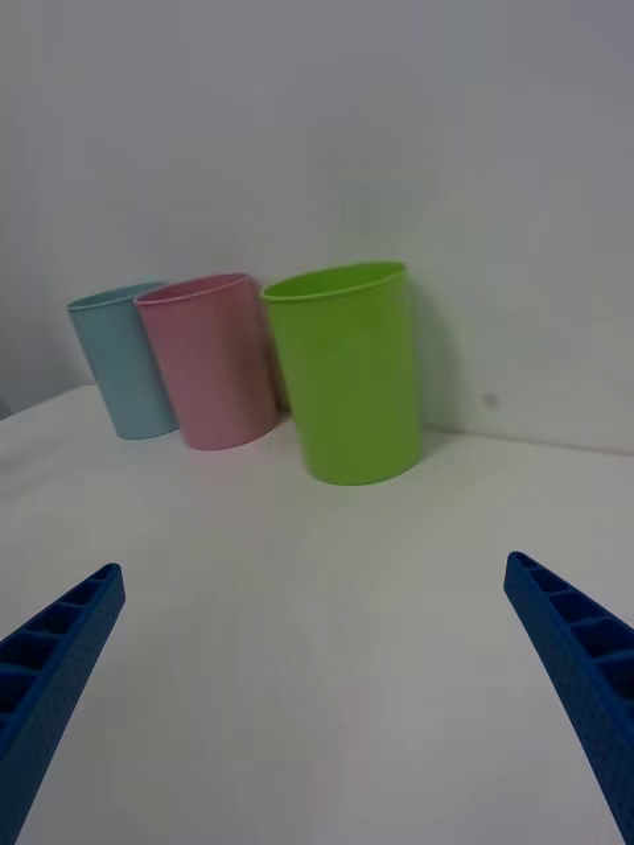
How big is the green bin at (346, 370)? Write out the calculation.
Physical size ~ 25.3 cm
Edge pixels: (332, 269), (370, 483)
Size in pixels = sqrt((370 - 332)**2 + (483 - 269)**2) = 217 px
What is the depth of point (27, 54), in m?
0.77
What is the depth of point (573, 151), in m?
0.43
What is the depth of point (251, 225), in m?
0.68
